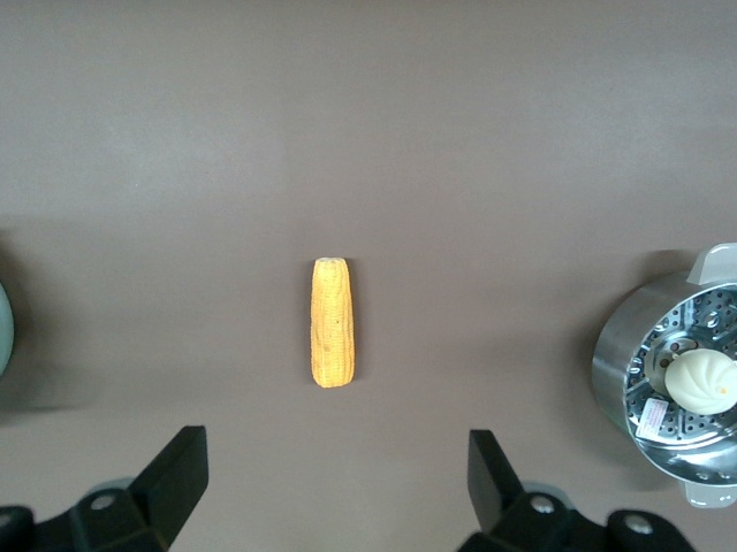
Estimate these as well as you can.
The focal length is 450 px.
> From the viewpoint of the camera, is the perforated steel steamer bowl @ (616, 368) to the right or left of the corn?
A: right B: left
A
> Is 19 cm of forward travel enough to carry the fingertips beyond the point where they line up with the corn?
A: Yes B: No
B
